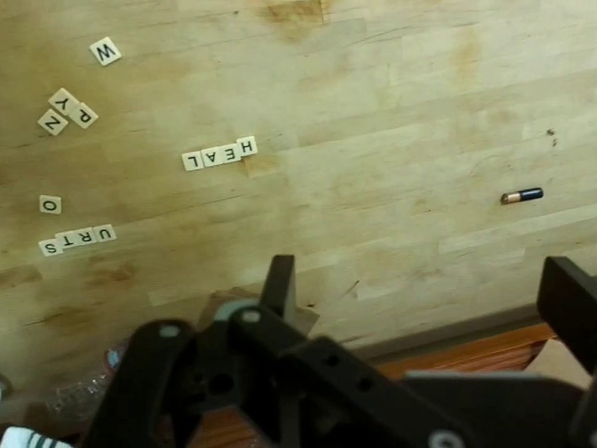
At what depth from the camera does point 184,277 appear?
550 mm

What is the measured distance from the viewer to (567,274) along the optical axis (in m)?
0.14

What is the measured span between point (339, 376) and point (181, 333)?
0.137 feet

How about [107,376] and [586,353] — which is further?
[107,376]

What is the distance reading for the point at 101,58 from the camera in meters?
0.42

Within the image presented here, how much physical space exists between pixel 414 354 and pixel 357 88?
0.41 meters

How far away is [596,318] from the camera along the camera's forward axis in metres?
0.12

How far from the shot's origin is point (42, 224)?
0.49 meters

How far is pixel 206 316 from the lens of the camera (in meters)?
0.58

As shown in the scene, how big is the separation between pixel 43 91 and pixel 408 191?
1.254 ft

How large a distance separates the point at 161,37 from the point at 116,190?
0.530ft

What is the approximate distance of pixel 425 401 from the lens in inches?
2.98

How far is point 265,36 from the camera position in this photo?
0.43 m

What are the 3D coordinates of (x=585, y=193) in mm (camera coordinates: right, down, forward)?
(377, -40, 576)

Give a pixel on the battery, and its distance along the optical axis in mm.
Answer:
(522, 196), 557 mm

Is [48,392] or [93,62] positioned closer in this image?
[93,62]

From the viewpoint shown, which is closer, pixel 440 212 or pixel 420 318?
pixel 440 212

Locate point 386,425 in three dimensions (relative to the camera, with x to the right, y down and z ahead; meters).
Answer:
(0.014, 0.032, 0.071)
